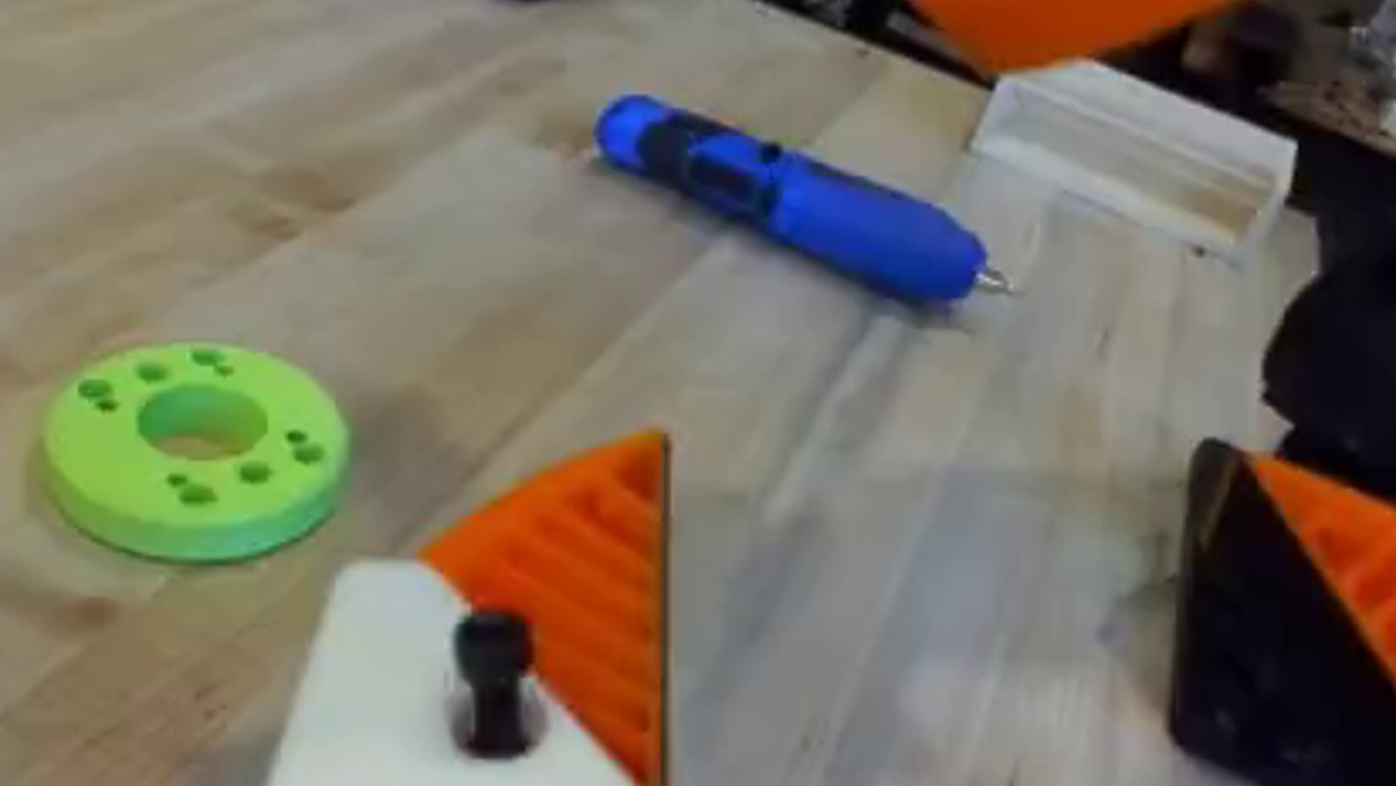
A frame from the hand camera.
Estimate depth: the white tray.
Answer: The depth is 78.2 cm.
